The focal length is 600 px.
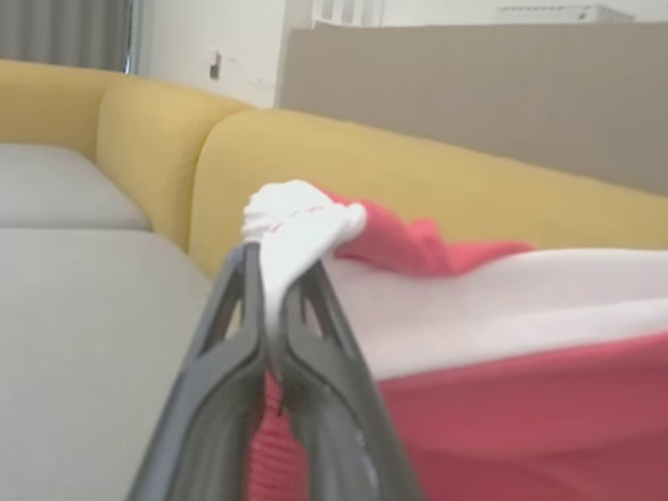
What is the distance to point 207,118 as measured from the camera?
4.815 feet

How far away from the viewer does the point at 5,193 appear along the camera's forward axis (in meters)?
1.505

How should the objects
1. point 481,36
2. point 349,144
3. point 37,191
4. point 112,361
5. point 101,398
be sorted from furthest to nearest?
point 37,191 → point 481,36 → point 349,144 → point 112,361 → point 101,398

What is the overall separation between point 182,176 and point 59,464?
1.014 meters

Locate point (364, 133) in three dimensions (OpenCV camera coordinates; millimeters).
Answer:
(50, -197, 1012)

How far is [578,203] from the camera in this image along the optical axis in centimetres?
63.9

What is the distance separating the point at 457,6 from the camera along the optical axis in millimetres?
1496

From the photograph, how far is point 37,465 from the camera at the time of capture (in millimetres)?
559

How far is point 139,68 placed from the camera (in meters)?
3.027

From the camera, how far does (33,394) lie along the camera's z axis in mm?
665

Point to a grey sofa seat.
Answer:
(20, 379)

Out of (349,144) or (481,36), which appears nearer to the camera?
(349,144)

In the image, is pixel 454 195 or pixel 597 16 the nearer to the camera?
pixel 454 195

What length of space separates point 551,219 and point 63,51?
3.173 m

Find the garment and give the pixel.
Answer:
[650, 430]

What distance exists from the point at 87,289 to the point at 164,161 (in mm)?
663

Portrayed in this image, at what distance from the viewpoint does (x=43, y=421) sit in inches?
24.58

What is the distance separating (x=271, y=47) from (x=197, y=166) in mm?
557

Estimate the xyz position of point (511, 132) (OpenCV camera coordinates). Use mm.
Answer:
(294, -199, 1036)
